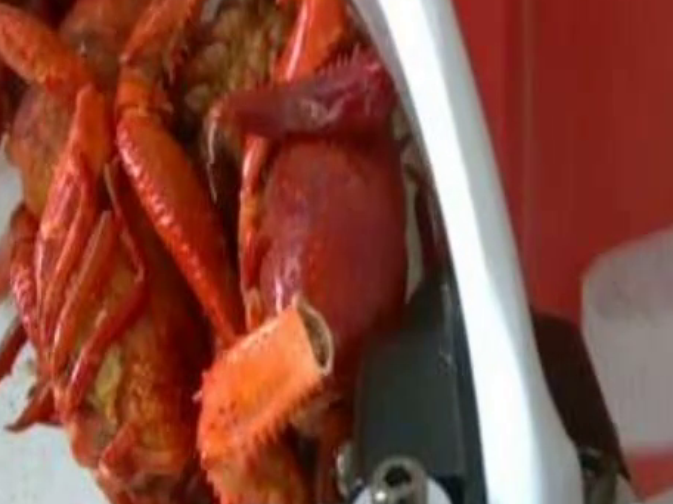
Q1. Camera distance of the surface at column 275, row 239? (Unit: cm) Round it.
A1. 12 centimeters.

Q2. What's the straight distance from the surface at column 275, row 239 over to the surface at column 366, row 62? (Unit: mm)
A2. It comes to 27 millimeters.

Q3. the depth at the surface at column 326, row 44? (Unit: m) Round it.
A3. 0.13 meters, roughly.

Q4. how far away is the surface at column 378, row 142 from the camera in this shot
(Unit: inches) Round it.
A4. It's 5 inches away.

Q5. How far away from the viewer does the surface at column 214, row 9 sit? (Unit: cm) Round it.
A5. The surface at column 214, row 9 sits about 15 centimeters away.

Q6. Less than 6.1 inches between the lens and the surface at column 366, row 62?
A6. Yes

